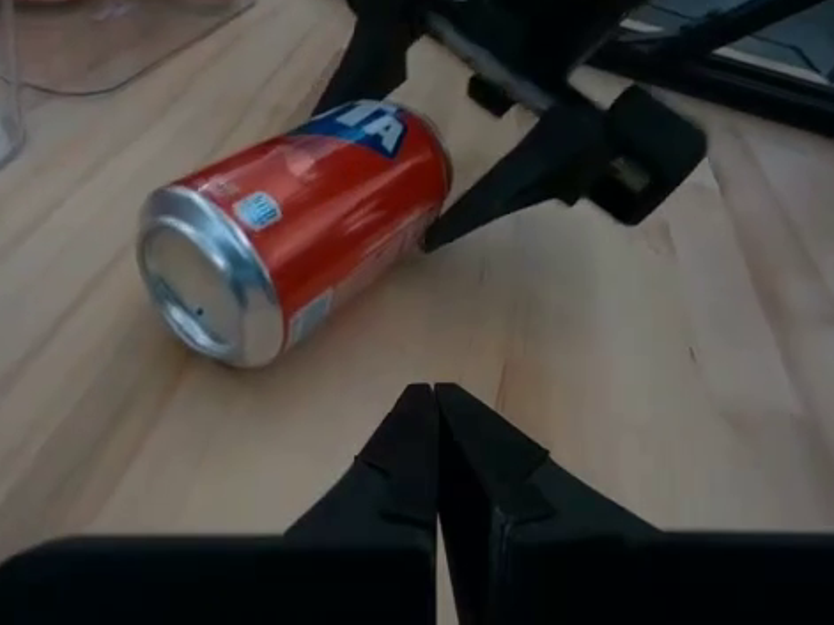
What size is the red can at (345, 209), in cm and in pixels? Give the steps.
Physical size: about 12.3 cm
Endpoints: (157, 303), (449, 158)
Size in the image = sqrt((449 - 157)^2 + (303 - 158)^2) = 326 px
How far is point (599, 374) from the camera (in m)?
0.239
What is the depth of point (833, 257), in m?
0.349
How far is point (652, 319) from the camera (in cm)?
27.2
